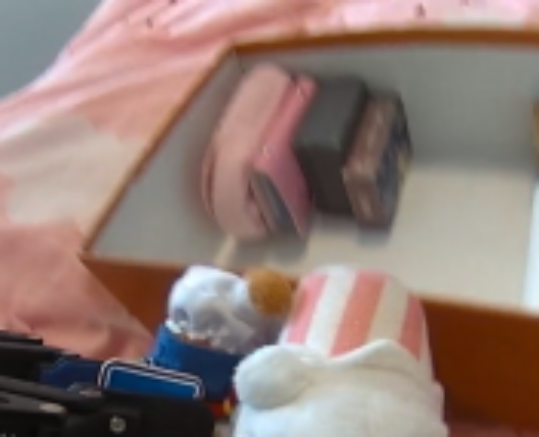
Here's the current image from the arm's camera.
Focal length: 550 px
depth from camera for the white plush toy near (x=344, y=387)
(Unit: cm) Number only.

13.2

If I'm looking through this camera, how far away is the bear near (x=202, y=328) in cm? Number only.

21.3

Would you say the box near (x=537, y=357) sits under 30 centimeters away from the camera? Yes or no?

yes

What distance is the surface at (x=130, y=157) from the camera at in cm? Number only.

43.7

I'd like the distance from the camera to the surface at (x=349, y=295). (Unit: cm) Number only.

16.5

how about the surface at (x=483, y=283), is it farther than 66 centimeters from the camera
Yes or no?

no

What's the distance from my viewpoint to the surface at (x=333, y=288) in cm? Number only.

16.8

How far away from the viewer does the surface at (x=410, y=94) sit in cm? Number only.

40.0

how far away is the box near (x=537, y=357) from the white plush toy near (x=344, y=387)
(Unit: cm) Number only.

11.8

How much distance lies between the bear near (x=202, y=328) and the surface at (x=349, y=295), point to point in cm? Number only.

7.3

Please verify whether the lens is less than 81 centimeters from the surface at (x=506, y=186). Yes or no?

yes

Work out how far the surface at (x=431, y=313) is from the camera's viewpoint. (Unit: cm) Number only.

21.6

